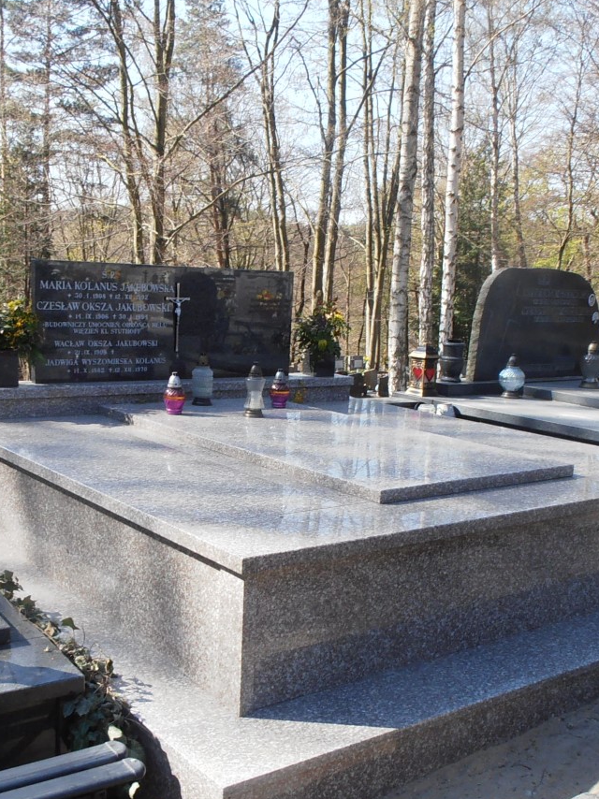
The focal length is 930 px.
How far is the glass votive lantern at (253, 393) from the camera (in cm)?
479.9
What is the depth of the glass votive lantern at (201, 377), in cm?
498.9
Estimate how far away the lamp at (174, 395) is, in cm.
477.9
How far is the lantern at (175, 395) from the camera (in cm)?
477.9
